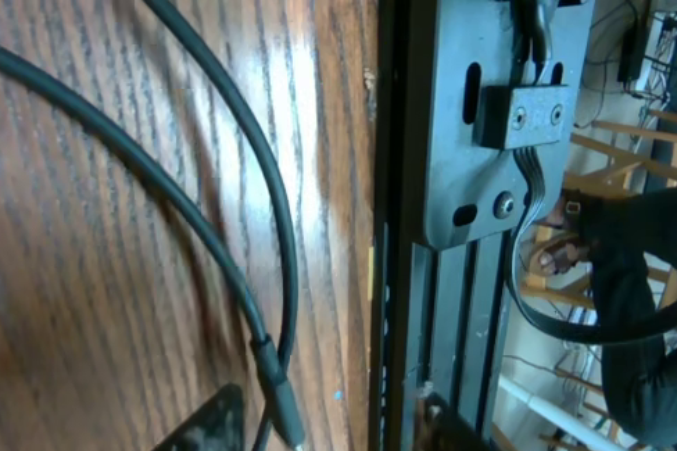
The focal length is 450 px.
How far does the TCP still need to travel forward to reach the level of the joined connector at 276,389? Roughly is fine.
approx. 3 centimeters

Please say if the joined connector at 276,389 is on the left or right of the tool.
left

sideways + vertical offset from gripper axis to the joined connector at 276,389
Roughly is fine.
left by 2 centimeters; down by 2 centimeters

